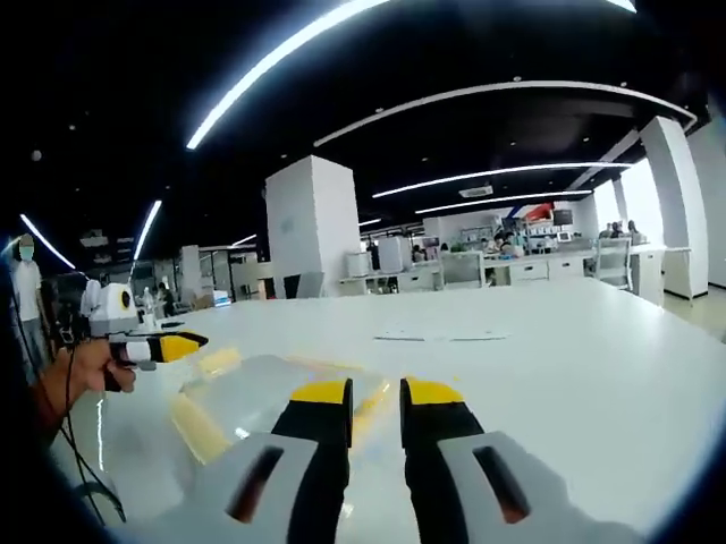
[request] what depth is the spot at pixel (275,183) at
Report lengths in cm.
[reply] 342.5
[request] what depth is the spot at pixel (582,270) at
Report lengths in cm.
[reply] 172.2
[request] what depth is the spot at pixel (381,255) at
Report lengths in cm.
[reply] 285.4
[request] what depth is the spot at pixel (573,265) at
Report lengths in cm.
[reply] 178.3
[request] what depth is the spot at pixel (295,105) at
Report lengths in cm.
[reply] 211.4
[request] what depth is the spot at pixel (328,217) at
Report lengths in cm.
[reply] 330.5
